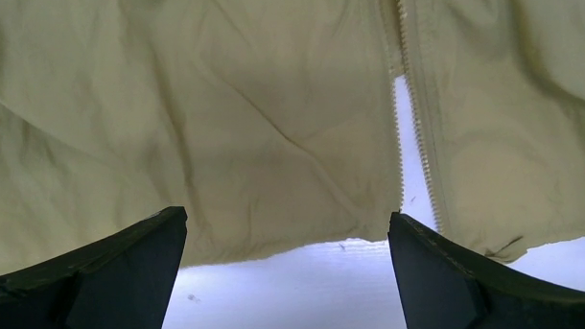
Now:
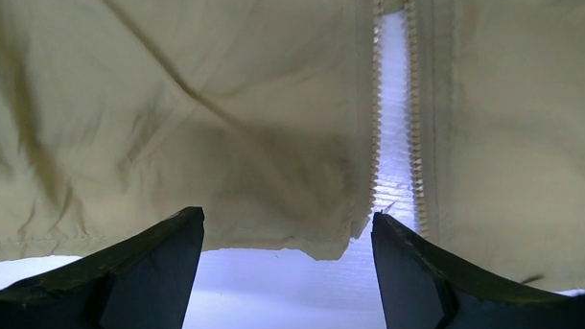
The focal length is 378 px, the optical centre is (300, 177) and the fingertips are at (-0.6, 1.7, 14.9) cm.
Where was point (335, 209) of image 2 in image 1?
[378, 205]
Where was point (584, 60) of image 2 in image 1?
[513, 90]
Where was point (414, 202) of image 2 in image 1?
[428, 194]
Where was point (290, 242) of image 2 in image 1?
[353, 232]
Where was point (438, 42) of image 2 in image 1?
[429, 90]
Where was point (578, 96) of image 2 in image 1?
[516, 111]
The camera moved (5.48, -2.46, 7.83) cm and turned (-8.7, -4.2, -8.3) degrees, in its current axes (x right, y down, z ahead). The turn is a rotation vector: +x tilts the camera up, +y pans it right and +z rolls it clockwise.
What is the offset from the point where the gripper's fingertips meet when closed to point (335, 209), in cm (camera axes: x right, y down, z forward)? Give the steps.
Match in image 1: (378, 205)
Lens distortion: small
Corrected for the turn = (378, 205) rotated by (8.7, 4.2, 8.3) degrees = (406, 161)
Disparity in x = 406 - 335 = 71 px
Pixels from centre = 406 - 300 = 106 px
Depth = (focal length · move right - pixels from centre · move ahead) / disparity = (378 · 5.48 - 106 · 7.83) / 71 = (2071.44 - 829.98) / 71 = 1241.46 / 71 = 17.5 cm
Right of the camera = (x - centre x) · depth / focal length = (335 - 300) · 17.5 / 378 = 1.6 cm
Down from the camera = (y - centre y) · depth / focal length = (209 - 177) · 17.5 / 378 = 1.5 cm
From the fingertips = (right, down, depth) - fingertips = (1.6, 1.5, 17.5) - (-0.6, 1.7, 14.9) = (2.2, -0.2, 2.6) cm
Between the fingers? no
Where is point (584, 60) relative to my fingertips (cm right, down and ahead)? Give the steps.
Match in image 1: (513, 90)
Lens distortion: small
Corrected for the turn = (513, 90) rotated by (8.7, 4.2, 8.3) degrees = (577, 59)
Disparity in x = 577 - 584 = -7 px, too small to triangulate
Depth ≈ 15.1 cm
Right of the camera ≈ 11.5 cm
Down from the camera ≈ -4.7 cm
From the fingertips = (right, down, depth) - fingertips = (11.5, -4.7, 15.1) - (-0.6, 1.7, 14.9) = (12.1, -6.4, 0.2) cm
Between the fingers? no
